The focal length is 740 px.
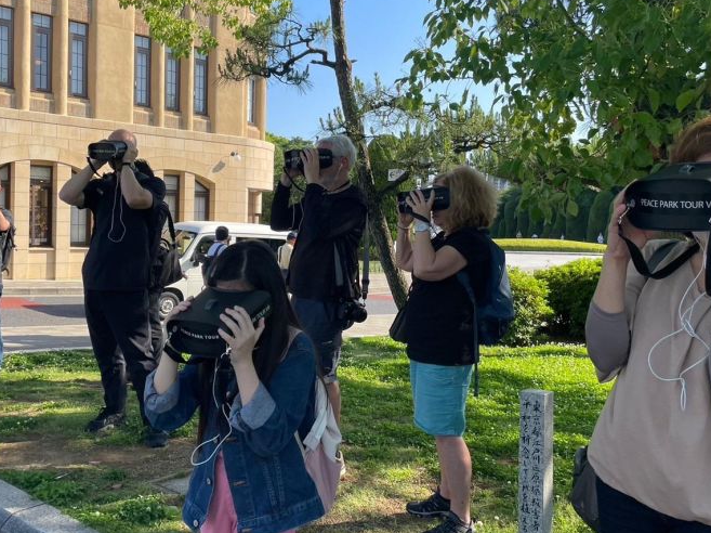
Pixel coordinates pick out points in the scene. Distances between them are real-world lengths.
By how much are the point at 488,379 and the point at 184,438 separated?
3558 mm

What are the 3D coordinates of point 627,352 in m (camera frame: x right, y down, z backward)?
(0.71, 0.22, -1.95)

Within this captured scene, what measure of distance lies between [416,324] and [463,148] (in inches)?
200

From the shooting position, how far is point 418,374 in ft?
11.4

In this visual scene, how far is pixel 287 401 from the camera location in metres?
2.25

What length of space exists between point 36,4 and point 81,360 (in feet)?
50.6

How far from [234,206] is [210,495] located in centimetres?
2177

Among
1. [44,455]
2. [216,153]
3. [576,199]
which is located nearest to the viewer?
[576,199]

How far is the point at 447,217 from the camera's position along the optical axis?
3465mm

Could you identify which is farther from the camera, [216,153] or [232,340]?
[216,153]

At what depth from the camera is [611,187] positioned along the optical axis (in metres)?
3.05

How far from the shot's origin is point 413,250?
3399 millimetres

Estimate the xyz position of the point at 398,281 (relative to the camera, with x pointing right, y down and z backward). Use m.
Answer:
(0.51, 0.17, -8.77)

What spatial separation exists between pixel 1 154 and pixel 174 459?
1712 centimetres

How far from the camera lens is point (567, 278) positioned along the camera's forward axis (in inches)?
479

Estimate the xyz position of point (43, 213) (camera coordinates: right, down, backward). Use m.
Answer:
(-8.55, -1.44, -20.05)

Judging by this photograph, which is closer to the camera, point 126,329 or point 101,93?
point 126,329

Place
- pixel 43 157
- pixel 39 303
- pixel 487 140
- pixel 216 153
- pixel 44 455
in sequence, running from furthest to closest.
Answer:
1. pixel 216 153
2. pixel 43 157
3. pixel 39 303
4. pixel 487 140
5. pixel 44 455

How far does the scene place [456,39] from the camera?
405 cm

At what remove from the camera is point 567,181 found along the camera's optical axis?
3.12 m

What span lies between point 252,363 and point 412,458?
8.79ft

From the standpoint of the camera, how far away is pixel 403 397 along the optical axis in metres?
6.46

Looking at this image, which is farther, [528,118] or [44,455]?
[44,455]
